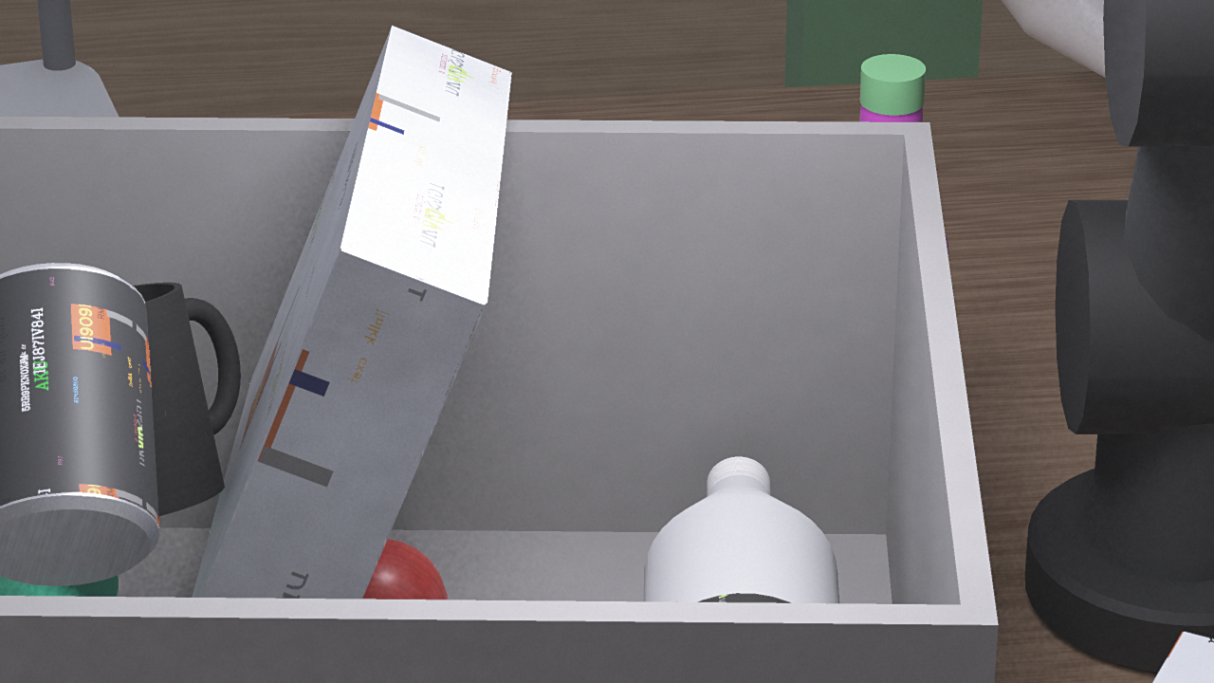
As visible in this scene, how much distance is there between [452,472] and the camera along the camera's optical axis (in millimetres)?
1634

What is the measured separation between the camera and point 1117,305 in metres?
1.476

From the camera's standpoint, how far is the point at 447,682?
122.0cm

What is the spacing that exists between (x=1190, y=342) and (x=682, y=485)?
277 millimetres

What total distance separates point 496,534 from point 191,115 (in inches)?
90.86

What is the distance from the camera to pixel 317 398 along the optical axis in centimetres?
127.6

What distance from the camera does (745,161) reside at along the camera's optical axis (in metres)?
1.546

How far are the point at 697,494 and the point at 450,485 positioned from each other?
11.9 centimetres

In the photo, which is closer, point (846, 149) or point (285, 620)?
point (285, 620)

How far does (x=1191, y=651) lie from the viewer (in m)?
1.407

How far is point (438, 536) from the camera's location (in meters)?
1.646

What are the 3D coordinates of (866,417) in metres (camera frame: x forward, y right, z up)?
(1.613, 0.124, -0.036)

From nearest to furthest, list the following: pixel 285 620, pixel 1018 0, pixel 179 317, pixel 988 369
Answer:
pixel 285 620
pixel 179 317
pixel 988 369
pixel 1018 0

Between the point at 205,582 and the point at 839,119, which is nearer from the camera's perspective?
the point at 205,582

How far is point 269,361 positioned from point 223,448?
0.550ft

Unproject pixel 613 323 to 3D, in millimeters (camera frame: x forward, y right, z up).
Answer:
(1590, 3, 9)

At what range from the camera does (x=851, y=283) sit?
1.576m

